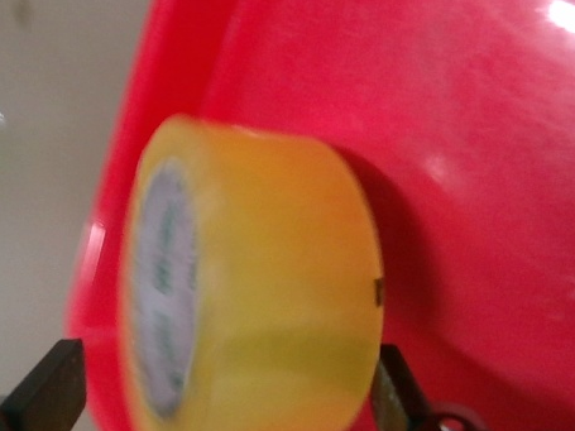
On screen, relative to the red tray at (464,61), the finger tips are lower.
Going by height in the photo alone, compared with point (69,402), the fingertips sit higher.
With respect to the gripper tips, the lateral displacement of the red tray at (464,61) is 7.3 cm to the right.
